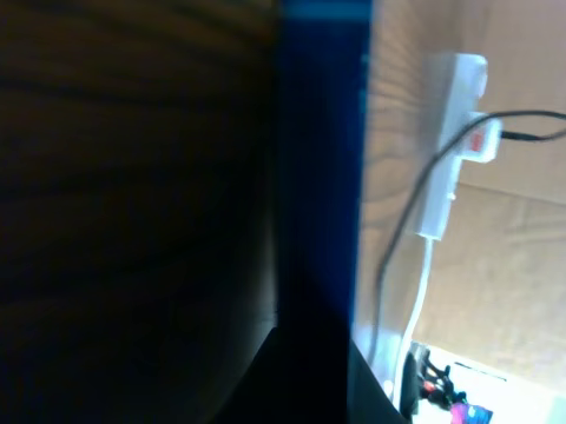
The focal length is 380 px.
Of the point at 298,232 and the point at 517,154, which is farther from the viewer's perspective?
the point at 517,154

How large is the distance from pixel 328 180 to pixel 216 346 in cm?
5.0

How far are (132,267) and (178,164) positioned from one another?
2.0cm

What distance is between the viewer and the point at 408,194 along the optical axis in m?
0.313

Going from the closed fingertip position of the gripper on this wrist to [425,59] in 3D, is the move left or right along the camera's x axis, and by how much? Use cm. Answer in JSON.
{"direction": "right", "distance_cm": 8.9}

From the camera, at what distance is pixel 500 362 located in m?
0.815

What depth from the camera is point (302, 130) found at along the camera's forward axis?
0.286 feet

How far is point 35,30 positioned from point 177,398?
75 mm

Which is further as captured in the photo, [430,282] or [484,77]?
[430,282]

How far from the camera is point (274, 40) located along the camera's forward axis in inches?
3.44

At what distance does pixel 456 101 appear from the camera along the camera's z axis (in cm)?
38.6

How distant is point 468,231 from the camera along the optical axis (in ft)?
2.649

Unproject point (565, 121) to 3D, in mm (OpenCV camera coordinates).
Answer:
(527, -169, 672)

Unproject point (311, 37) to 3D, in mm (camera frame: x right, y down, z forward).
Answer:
(6, -39, 84)

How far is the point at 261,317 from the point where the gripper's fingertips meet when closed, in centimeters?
2.5

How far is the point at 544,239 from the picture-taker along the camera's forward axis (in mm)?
731

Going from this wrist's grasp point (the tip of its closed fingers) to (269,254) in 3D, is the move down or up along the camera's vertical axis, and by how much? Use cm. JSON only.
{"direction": "up", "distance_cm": 2.1}

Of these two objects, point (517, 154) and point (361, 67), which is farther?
point (517, 154)

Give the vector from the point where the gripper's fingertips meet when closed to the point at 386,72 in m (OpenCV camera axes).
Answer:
(0.041, -0.098, 0.078)

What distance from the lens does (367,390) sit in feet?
0.209

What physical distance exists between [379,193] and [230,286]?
5.55 inches

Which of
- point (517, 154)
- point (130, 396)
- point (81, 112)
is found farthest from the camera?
point (517, 154)

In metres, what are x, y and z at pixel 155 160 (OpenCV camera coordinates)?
(-0.021, -0.009, 0.065)

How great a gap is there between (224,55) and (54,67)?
3.3 centimetres

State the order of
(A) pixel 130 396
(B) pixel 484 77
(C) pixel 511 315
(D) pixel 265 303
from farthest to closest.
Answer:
(C) pixel 511 315 > (B) pixel 484 77 > (D) pixel 265 303 > (A) pixel 130 396

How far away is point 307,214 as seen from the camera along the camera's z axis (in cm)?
9.0

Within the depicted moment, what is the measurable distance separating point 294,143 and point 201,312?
0.044 metres
